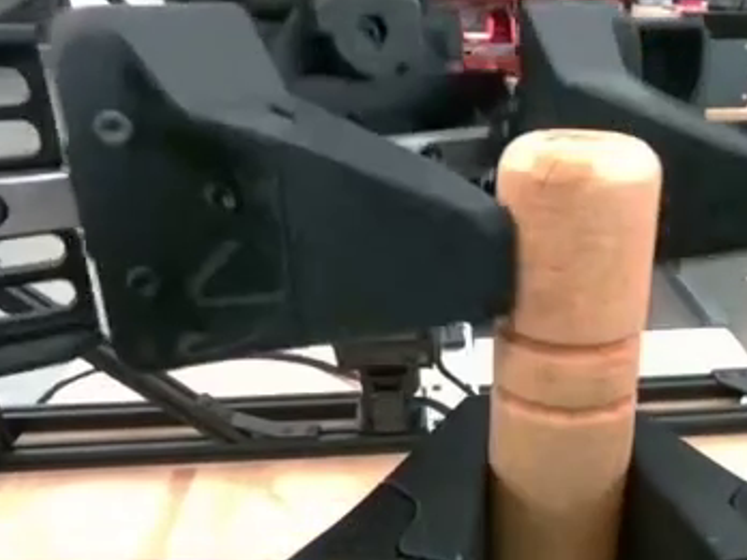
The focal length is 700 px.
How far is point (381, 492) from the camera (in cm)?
7.2
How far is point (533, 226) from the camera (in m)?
0.074
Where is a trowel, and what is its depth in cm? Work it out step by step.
Pixel: (572, 344)
Opposite edges: (489, 406), (633, 412)
Size in the image = √((633 − 489)² + (412 − 406)²) = 144 px
True size ≈ 1.7 cm
Distance = focal length × true size ÷ size in the image = 700 × 1.7 ÷ 144 = 8.3 cm
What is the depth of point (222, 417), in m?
0.615
